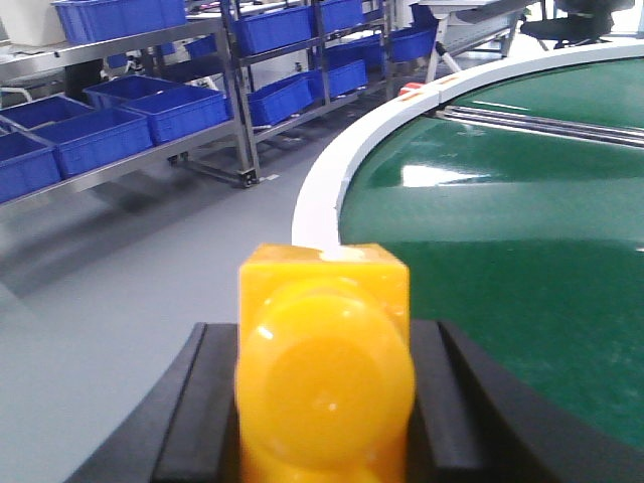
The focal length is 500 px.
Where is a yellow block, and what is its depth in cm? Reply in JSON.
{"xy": [325, 387], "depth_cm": 7.9}
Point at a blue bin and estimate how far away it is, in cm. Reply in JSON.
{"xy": [95, 140], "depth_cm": 215.7}
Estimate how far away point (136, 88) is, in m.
3.057
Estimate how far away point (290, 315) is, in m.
0.081
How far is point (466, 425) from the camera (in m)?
0.086
